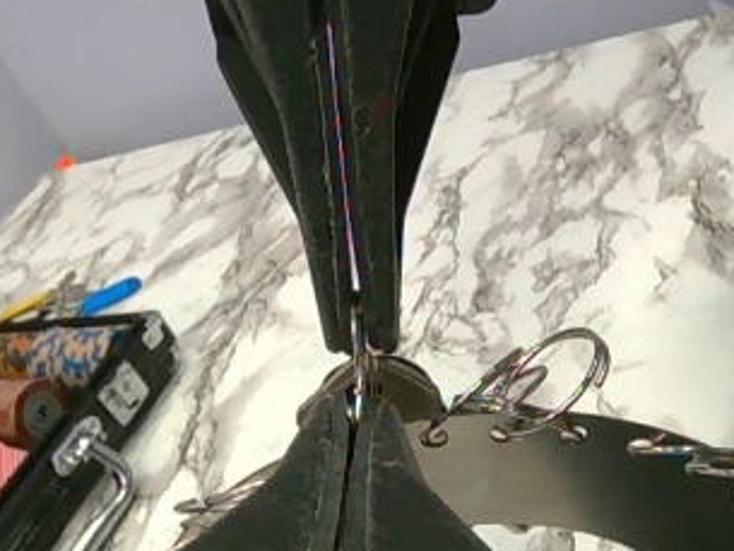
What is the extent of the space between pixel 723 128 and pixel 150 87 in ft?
1.886

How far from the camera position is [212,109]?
922 mm

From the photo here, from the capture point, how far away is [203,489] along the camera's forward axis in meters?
0.472

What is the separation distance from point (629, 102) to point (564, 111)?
45 mm

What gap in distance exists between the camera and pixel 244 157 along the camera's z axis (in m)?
0.801

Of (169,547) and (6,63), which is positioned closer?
(169,547)

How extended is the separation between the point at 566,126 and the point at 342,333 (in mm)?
494

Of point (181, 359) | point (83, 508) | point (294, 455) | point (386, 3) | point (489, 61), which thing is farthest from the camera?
point (489, 61)

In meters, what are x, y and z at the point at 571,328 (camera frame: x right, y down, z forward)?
(0.100, 0.026, 0.458)

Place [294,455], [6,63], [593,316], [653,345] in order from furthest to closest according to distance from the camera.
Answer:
[6,63] > [593,316] > [653,345] > [294,455]

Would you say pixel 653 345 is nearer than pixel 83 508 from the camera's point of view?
Yes

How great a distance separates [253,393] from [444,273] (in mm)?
127

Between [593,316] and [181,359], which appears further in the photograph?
[181,359]

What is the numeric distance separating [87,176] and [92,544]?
523mm

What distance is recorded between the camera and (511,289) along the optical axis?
50.3 centimetres

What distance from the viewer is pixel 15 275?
0.798 m

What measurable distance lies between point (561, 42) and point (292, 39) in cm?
65.6

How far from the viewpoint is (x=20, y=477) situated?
471mm

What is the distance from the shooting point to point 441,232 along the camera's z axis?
0.578 meters

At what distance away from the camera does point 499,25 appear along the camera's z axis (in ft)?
2.530

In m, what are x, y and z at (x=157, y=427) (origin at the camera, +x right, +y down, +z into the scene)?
(-0.118, 0.086, 0.534)

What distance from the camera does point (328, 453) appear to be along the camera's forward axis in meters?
0.119

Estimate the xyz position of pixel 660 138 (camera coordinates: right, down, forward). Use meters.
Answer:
(0.177, -0.082, 0.565)
